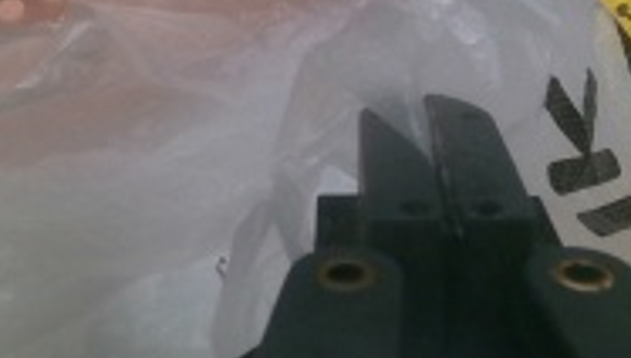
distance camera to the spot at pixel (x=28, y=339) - 0.207 metres.
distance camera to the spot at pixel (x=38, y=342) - 0.207 metres.
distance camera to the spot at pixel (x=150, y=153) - 0.219 metres.
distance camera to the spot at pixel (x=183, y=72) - 0.229 metres.
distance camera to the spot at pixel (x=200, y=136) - 0.222 metres.
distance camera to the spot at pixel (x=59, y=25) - 0.230 metres.
